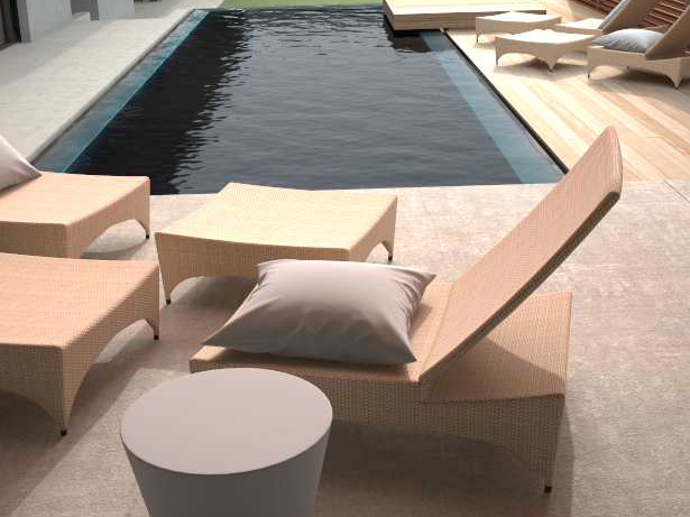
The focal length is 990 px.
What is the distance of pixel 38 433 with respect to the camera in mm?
2965

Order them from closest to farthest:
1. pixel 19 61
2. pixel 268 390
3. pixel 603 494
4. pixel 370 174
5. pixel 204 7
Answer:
pixel 268 390
pixel 603 494
pixel 370 174
pixel 19 61
pixel 204 7

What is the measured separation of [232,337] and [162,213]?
234 centimetres

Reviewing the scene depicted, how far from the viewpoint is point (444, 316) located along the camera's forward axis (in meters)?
2.98

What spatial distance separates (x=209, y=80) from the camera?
10.1 meters

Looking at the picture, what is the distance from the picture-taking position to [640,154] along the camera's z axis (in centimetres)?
693

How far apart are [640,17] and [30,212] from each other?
8.56 m

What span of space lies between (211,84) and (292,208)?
19.9 ft

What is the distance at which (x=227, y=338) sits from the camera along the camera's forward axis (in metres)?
2.71

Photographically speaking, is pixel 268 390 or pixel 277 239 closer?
pixel 268 390

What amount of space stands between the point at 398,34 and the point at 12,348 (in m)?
10.6

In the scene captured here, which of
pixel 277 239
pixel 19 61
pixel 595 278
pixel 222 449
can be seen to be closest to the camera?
pixel 222 449

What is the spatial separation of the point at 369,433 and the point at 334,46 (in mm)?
9613

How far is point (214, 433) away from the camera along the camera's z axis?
218 centimetres

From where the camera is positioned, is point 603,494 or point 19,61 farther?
point 19,61

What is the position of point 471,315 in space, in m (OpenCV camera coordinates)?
(0.35, 0.16, 2.74)

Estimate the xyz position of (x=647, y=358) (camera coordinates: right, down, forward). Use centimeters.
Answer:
(101, 33, 333)

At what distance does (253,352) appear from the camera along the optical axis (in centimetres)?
274

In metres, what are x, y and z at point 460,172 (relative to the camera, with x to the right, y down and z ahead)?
(0.77, -0.58, 6.63)

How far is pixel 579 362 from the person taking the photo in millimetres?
3315

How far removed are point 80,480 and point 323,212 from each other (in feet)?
5.37

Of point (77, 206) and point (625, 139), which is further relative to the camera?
point (625, 139)

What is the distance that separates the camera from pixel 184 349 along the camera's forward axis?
3.48 m
